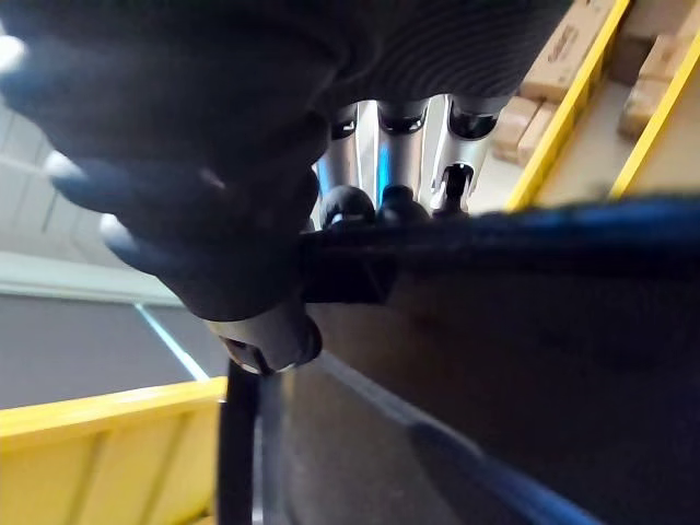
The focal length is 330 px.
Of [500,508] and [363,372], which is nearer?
[500,508]

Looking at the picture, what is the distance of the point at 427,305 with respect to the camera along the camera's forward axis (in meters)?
0.089

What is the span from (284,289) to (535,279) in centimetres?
5.4

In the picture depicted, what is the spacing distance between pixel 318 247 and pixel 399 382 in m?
0.049

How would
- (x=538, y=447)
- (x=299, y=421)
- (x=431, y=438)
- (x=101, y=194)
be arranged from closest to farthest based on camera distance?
(x=101, y=194) < (x=538, y=447) < (x=431, y=438) < (x=299, y=421)

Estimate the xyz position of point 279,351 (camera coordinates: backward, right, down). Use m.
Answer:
(-0.091, -0.017, 0.021)

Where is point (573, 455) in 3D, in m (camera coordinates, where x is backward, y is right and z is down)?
(-0.072, 0.050, 0.039)

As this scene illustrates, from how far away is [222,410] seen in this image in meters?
0.165

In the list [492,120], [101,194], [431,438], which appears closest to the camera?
[101,194]

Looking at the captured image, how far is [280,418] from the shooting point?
0.155 m

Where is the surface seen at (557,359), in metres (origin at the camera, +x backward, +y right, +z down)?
(-0.070, 0.045, 0.018)

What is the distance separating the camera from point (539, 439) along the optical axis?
0.252 ft

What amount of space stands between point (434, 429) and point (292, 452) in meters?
0.082

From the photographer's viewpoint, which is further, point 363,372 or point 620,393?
point 363,372

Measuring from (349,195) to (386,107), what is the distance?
3.3cm

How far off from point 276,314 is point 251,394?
0.325ft

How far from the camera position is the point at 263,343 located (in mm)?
87

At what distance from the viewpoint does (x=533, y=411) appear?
0.250ft

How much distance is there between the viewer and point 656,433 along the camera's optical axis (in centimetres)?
6.0

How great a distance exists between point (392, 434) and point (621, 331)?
2.88 inches

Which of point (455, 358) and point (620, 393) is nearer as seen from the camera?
point (620, 393)

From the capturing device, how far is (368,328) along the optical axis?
10.7 cm

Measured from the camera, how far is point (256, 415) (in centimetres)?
16.4
